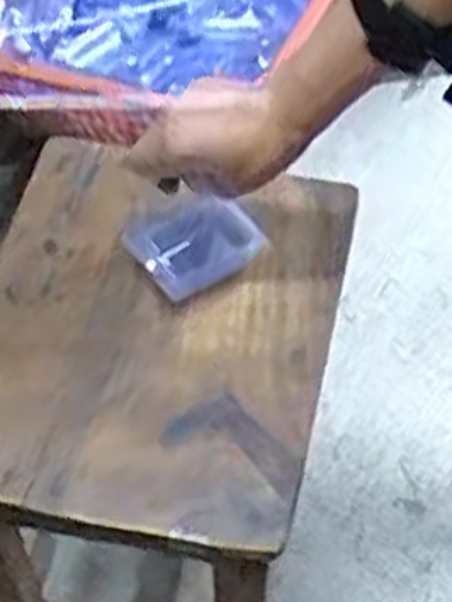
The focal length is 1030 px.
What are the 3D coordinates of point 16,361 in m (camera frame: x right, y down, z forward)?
(-0.142, 0.041, 0.696)

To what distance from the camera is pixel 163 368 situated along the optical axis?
70.8 cm

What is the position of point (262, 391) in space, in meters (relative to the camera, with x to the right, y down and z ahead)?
(0.025, 0.062, 0.696)

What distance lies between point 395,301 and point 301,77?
72.3cm

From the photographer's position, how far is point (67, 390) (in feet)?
2.274

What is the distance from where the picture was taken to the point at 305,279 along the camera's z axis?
0.759 meters

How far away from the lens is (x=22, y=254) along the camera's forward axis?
76.7 centimetres

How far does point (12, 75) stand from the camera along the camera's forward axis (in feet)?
3.797

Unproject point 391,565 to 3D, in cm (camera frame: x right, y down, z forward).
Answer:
(18.5, 29.5, 113.4)

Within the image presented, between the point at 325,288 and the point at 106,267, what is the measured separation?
160 mm

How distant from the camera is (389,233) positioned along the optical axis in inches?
54.78

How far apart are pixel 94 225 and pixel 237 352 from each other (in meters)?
0.163

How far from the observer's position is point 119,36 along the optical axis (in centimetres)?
120.1

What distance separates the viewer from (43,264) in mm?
758

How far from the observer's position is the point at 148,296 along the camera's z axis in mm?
745
